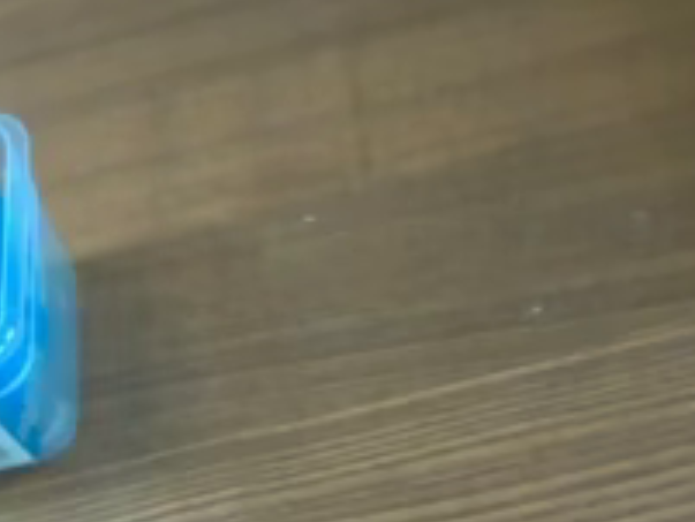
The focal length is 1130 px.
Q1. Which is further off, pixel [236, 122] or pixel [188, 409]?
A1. pixel [236, 122]

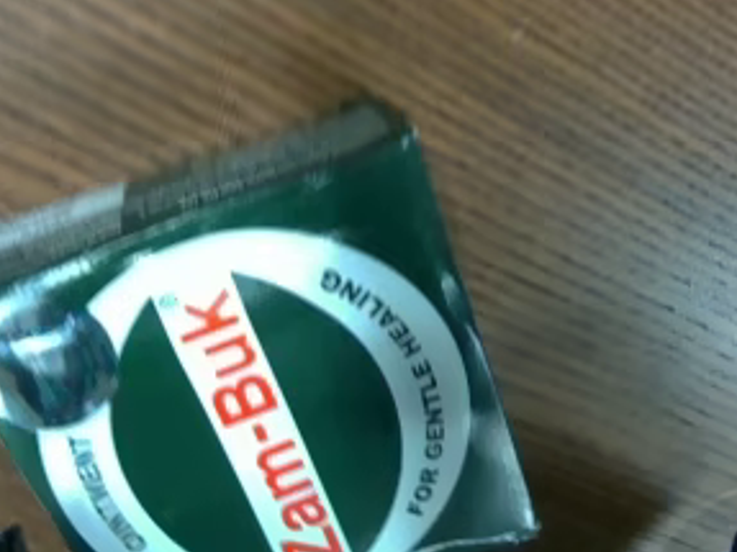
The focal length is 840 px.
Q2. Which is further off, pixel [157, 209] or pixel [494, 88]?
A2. pixel [494, 88]

